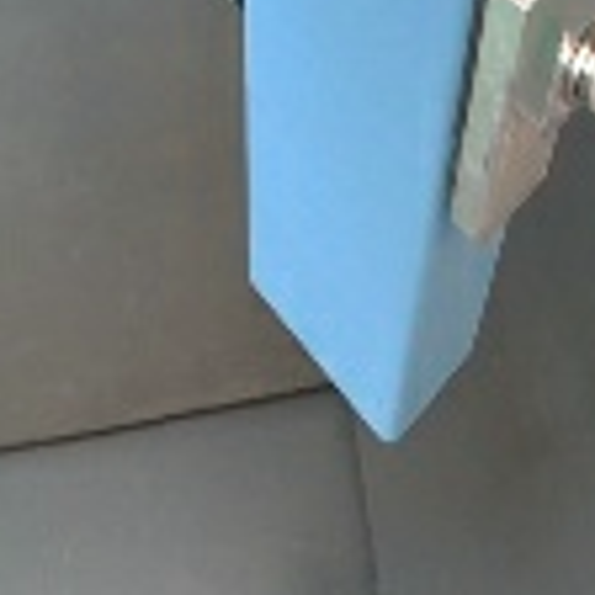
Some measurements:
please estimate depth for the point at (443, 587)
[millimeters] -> 362 millimeters
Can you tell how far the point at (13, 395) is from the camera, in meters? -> 0.411 meters
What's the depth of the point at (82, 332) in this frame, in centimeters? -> 40.8 centimeters
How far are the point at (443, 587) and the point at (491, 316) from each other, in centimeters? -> 9.1 centimeters
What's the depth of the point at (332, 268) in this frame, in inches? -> 6.8 inches
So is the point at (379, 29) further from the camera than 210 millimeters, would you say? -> no
